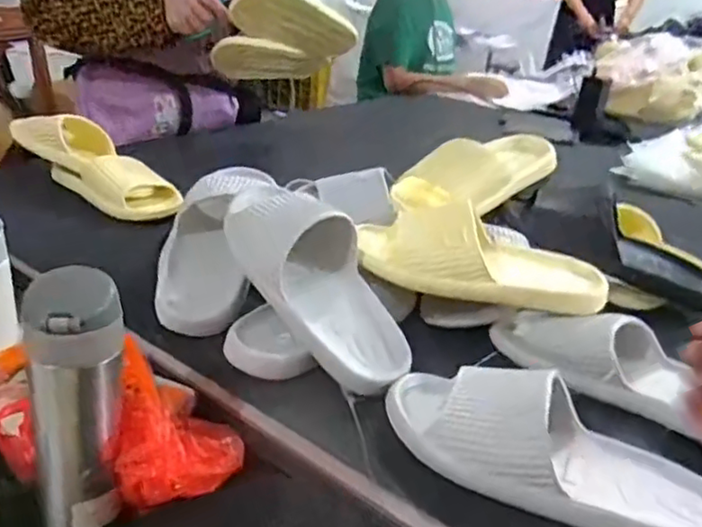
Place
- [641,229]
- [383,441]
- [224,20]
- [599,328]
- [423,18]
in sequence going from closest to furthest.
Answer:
1. [383,441]
2. [599,328]
3. [641,229]
4. [224,20]
5. [423,18]

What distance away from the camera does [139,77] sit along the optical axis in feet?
3.86

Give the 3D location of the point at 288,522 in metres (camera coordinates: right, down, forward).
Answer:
(-0.047, 0.193, 0.475)

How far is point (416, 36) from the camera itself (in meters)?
2.21

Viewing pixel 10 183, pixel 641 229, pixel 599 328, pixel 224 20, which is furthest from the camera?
pixel 10 183

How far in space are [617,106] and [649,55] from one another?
0.19 metres

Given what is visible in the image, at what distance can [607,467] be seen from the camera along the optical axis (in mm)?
499

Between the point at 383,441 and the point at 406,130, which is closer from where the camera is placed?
the point at 383,441

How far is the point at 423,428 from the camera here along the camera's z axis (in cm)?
49.4

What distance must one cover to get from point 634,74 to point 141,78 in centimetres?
129.9

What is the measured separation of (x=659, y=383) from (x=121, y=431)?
465 mm

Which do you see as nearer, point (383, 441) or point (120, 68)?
point (383, 441)

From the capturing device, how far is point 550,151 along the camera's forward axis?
2.694 ft

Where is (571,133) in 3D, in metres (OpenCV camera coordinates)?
(0.550, -0.324, 1.667)

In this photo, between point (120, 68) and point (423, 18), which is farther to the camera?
point (423, 18)

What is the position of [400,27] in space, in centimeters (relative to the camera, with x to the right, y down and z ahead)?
(16.7, -79.5, 222.8)

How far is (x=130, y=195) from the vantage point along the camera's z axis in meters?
0.89

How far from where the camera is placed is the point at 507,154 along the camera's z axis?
0.83 m

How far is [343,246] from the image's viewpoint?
0.63 metres

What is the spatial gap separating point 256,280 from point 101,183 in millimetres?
394

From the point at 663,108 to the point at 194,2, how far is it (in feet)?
4.36

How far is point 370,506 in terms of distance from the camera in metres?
0.47

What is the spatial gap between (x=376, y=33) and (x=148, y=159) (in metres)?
1.21
